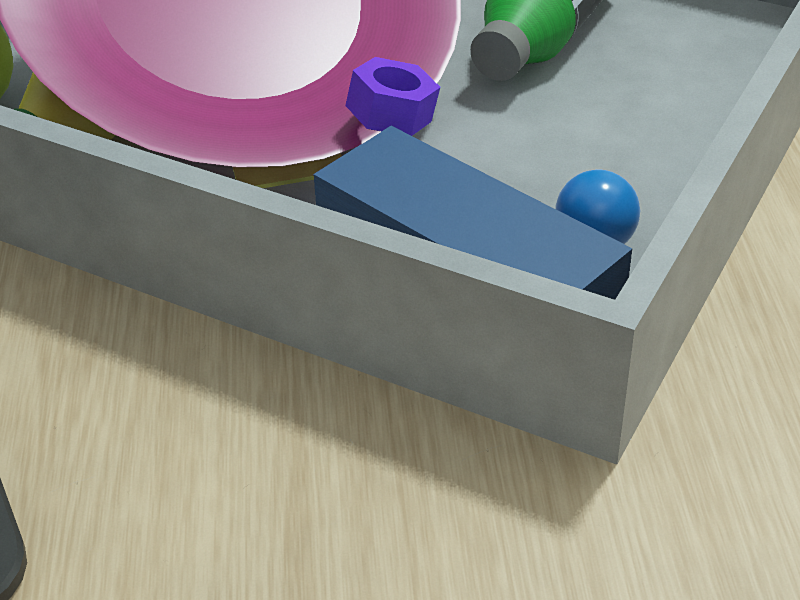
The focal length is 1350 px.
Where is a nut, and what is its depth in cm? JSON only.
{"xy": [392, 95], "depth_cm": 65.3}
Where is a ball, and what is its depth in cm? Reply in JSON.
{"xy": [601, 203], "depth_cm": 61.9}
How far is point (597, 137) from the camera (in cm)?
71.9
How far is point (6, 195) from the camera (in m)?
0.642
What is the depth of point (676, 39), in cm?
79.1
